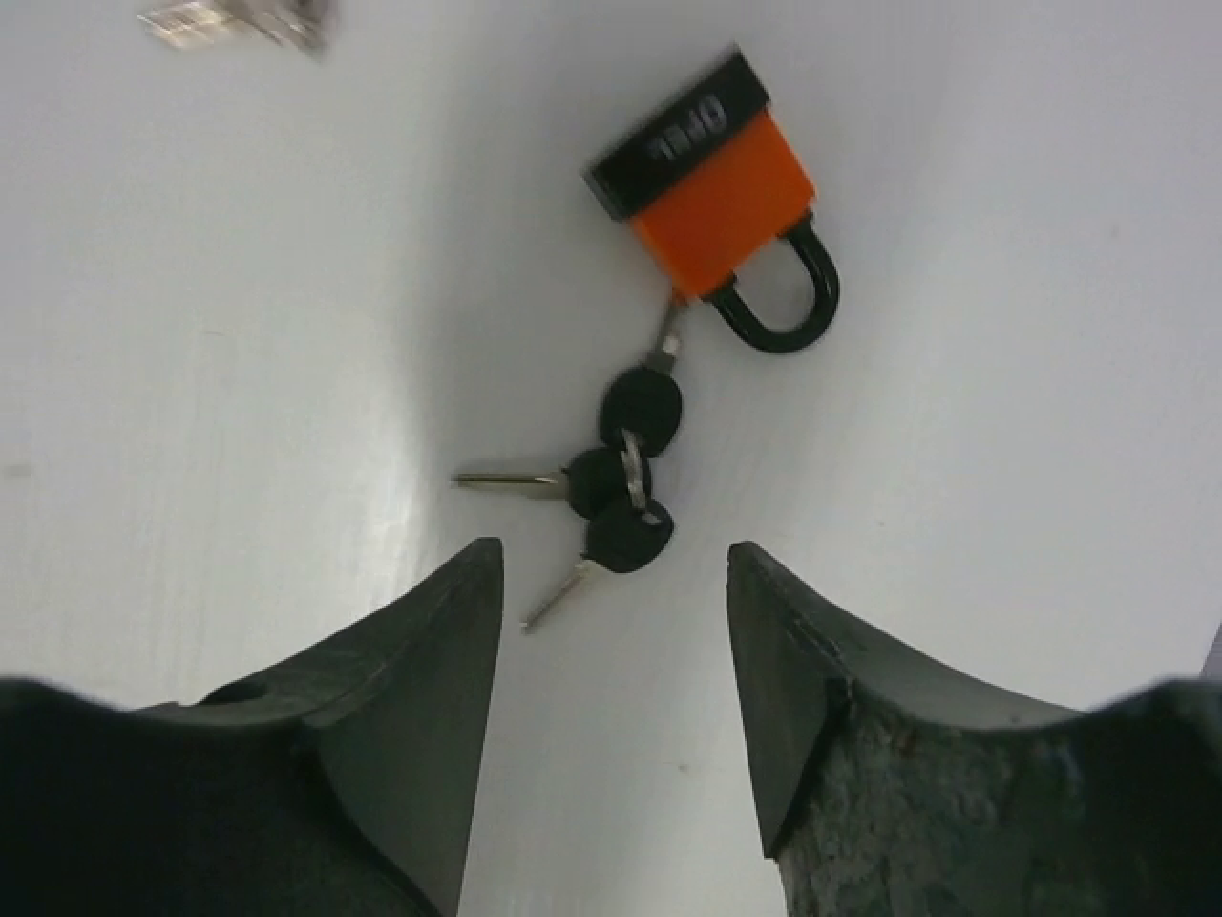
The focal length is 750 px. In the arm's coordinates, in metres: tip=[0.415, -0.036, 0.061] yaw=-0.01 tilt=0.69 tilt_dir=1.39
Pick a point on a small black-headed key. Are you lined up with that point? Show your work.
Small black-headed key: at (625, 535)
Where the gripper would land if lowered vertically: (588, 498)
Offset right in the image ≈ 0.009 m
Offset up in the image ≈ -0.011 m
Image right, in the arm's axes = (cos(yaw), sin(yaw)) = (cos(-0.01), sin(-0.01)) = (1.000, -0.010)
Image up, in the arm's axes = (-sin(yaw), cos(yaw)) = (0.010, 1.000)
Move = offset right * image right + offset up * image up = 0.009 * (1.000, -0.010) + (-0.011) * (0.010, 1.000) = (0.009, -0.011) m
New position = tip + move = (0.415, -0.036) + (0.009, -0.011) = (0.424, -0.047) m
Length of the move = sqrt(0.009^2 + (-0.011)^2) = 0.014 m
Lined up (within 0.02 m)? 0.014 < 0.02, so yes
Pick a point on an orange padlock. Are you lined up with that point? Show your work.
Orange padlock: at (707, 180)
Where the gripper would land if lowered vertically: (588, 498)
Offset right in the image ≈ 0.027 m
Offset up in the image ≈ 0.078 m
Image right, in the arm's axes = (cos(yaw), sin(yaw)) = (cos(-0.01), sin(-0.01)) = (1.000, -0.010)
Image up, in the arm's axes = (-sin(yaw), cos(yaw)) = (0.010, 1.000)
Move = offset right * image right + offset up * image up = 0.027 * (1.000, -0.010) + 0.078 * (0.010, 1.000) = (0.028, 0.078) m
New position = tip + move = (0.415, -0.036) + (0.028, 0.078) = (0.443, 0.042) m
Length of the move = sqrt(0.028^2 + 0.078^2) = 0.083 m
Lined up (within 0.02 m)? 0.083 >= 0.02, so no
